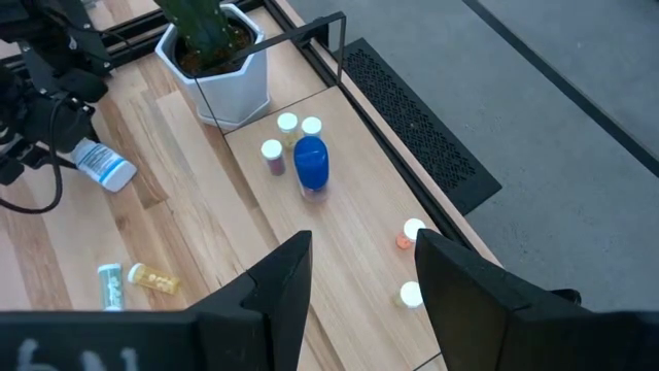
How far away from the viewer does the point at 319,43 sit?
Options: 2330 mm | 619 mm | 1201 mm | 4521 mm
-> 619 mm
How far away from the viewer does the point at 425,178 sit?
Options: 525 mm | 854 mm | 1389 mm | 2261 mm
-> 525 mm
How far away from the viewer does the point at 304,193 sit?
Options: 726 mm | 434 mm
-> 434 mm
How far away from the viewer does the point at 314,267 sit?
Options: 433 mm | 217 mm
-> 433 mm
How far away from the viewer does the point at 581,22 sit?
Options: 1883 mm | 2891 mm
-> 1883 mm
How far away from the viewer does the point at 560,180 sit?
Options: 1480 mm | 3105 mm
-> 1480 mm
